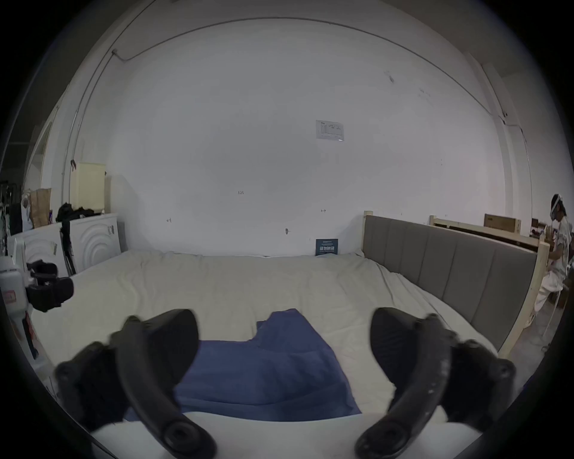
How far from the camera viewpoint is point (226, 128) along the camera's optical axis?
3.667 ft

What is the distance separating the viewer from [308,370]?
0.969 ft

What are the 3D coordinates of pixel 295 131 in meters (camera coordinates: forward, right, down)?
(1.153, 0.065, -0.751)

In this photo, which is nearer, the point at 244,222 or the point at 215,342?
the point at 215,342

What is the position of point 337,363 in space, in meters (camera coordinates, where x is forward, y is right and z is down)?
(0.316, 0.123, 0.323)

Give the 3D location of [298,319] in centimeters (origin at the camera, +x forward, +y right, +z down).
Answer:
(49.0, 3.7, 28.4)

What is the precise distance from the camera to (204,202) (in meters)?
1.20

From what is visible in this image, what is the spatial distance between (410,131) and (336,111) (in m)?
0.80

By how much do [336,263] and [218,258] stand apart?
2.631 ft

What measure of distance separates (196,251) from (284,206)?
2.600 feet

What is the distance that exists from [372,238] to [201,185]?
1306mm

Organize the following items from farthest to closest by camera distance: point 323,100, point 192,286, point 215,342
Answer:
point 323,100 > point 192,286 > point 215,342

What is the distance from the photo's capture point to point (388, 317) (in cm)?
7.1

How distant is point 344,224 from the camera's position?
127.9 centimetres

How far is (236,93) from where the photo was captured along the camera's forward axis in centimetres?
106.7

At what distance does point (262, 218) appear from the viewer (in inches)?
48.82

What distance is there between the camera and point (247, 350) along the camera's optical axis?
359mm

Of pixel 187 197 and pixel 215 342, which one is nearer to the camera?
pixel 215 342

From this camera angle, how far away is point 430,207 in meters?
1.30

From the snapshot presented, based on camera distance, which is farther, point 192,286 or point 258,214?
point 258,214

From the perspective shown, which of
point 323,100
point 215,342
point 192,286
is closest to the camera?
point 215,342

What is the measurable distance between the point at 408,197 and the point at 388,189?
0.25 metres

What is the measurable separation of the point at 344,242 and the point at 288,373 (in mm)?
1133
